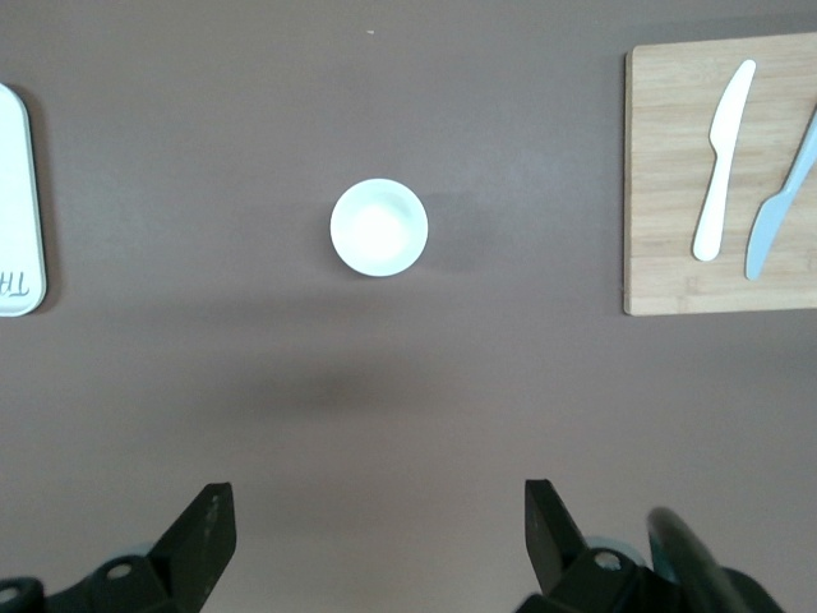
The horizontal and vertical correction to target the cutting board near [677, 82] is 24.7 cm right and 22.6 cm up.
The forward offset of the cutting board from the gripper's fingertips along the tool axis is 29.1 cm.
